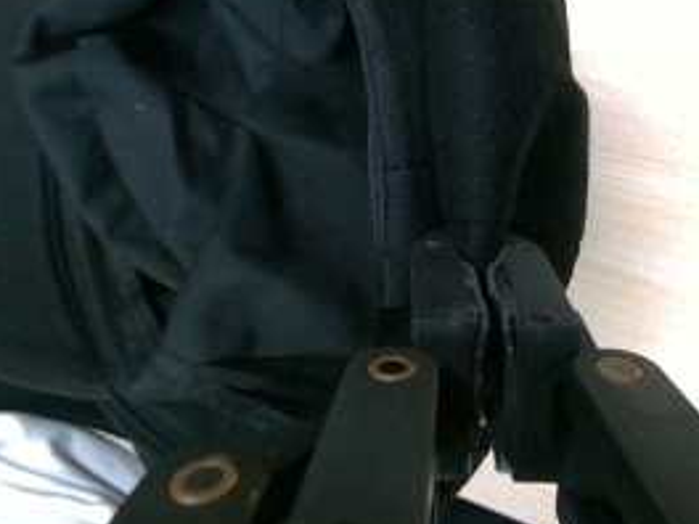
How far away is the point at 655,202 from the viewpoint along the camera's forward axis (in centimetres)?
19.8

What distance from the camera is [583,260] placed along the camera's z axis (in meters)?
0.210

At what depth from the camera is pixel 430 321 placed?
8.1 centimetres

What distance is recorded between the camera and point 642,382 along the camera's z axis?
6.8cm

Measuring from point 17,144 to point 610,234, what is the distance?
0.265 m

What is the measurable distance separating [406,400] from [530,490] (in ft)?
0.625

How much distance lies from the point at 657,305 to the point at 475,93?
145mm

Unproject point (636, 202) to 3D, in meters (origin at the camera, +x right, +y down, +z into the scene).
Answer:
(0.106, -0.022, 0.200)

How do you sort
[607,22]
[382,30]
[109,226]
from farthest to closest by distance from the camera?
1. [109,226]
2. [607,22]
3. [382,30]

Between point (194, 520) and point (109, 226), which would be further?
point (109, 226)

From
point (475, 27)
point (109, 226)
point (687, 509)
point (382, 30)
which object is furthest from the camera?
point (109, 226)

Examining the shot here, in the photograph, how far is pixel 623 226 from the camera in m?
0.203

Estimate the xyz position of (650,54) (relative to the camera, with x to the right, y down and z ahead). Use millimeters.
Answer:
(108, -75, 192)

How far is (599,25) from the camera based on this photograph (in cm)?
19.6

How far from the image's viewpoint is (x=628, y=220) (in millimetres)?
202

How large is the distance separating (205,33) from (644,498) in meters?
0.235

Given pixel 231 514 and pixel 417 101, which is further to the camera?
pixel 417 101

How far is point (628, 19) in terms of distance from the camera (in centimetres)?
19.3

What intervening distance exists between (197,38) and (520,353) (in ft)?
0.685

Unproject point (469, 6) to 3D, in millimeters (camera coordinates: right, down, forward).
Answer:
(21, -45, 98)

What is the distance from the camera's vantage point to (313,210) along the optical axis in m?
0.225

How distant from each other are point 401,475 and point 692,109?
7.51 inches
